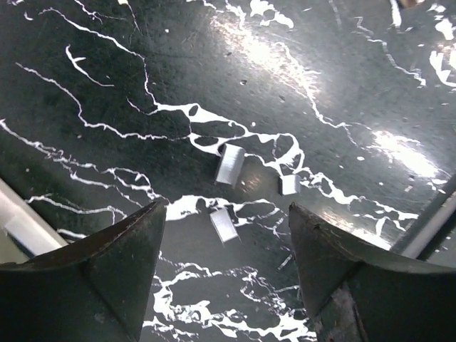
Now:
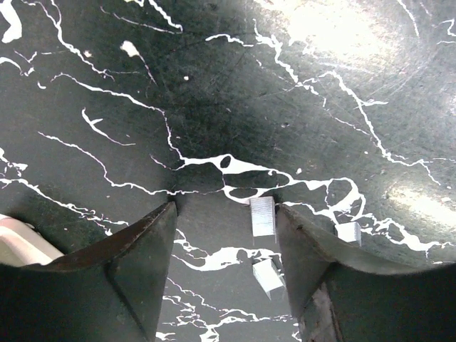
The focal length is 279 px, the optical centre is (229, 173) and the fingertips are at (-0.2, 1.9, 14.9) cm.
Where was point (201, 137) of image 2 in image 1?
[175, 85]
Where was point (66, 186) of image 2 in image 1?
[36, 122]
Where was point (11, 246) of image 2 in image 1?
out of view
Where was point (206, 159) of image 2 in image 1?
[177, 106]
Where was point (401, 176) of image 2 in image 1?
[329, 135]
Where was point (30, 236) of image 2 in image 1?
out of view
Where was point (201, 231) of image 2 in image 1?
[166, 178]
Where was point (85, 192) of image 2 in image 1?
[56, 131]
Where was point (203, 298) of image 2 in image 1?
[161, 252]
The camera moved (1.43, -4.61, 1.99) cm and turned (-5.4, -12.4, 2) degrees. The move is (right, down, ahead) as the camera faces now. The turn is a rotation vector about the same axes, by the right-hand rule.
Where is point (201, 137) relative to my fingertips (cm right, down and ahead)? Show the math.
In image 1: (175, 85)
Lens distortion: small
Corrected for the turn = (175, 85) rotated by (5.4, 12.4, -2) degrees = (232, 58)
Disparity in y = 58 - 137 = -79 px
Pixels from centre = 58 - 173 = -115 px
Depth = (focal length * move down - pixels from centre * move ahead) / disparity = (279 * (-4.61) - (-115) * 1.99) / (-79) = (-1286.19 - (-228.85)) / (-79) = -1057.34 / (-79) = 13.4 cm
Right of the camera = (x - centre x) * depth / focal length = (201 - 229) * 13.4 / 279 = -1.3 cm
Down from the camera = (y - centre y) * depth / focal length = (137 - 173) * 13.4 / 279 = -1.7 cm
From the fingertips = (right, down, depth) - fingertips = (-1.3, -1.7, 13.4) - (-0.2, 1.9, 14.9) = (-1.1, -3.6, -1.5) cm
Between the fingers? no
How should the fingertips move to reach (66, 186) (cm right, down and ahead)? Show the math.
In image 1: (36, 122)
Lens distortion: small
Corrected for the turn = (36, 122) rotated by (5.4, 12.4, -2) degrees = (110, 107)
Disparity in y = 107 - 186 = -79 px
Pixels from centre = 107 - 173 = -66 px
Depth = (focal length * move down - pixels from centre * move ahead) / disparity = (279 * (-4.61) - (-66) * 1.99) / (-79) = (-1286.19 - (-131.34)) / (-79) = -1154.85 / (-79) = 14.6 cm
Right of the camera = (x - centre x) * depth / focal length = (66 - 229) * 14.6 / 279 = -8.5 cm
Down from the camera = (y - centre y) * depth / focal length = (186 - 173) * 14.6 / 279 = 0.7 cm
From the fingertips = (right, down, depth) - fingertips = (-8.5, 0.7, 14.6) - (-0.2, 1.9, 14.9) = (-8.3, -1.2, -0.3) cm
Between the fingers? no
